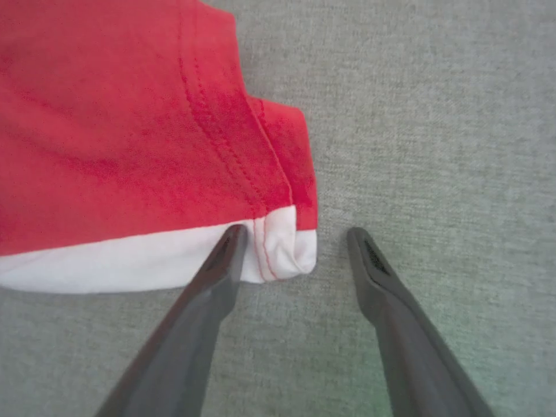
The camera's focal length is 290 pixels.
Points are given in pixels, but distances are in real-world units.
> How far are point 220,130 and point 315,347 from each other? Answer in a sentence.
The Euclidean distance from point 220,130 to point 315,347 measures 7.8 cm.
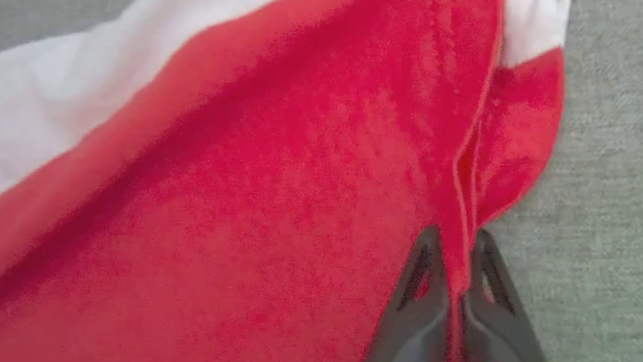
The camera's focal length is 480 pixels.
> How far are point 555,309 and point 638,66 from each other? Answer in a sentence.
The Euclidean distance from point 555,309 to point 638,66 measures 5.4 cm.
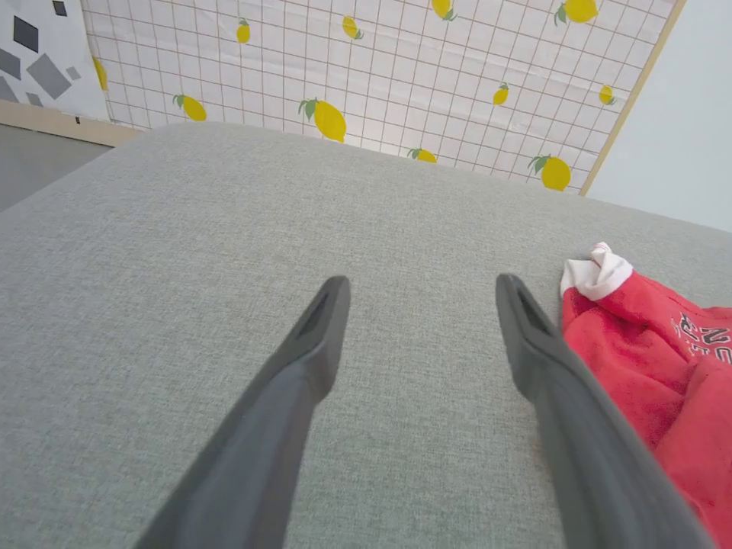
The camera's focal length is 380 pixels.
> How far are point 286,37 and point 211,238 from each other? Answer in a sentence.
The Euclidean distance from point 286,37 to point 211,238 measures 73.1 cm.
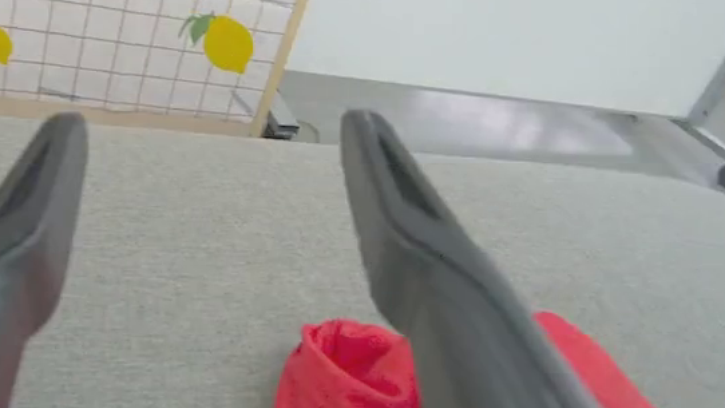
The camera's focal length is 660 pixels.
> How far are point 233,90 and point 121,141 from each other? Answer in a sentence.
The Euclidean distance from point 233,90 to point 121,141 measures 59.9 cm.
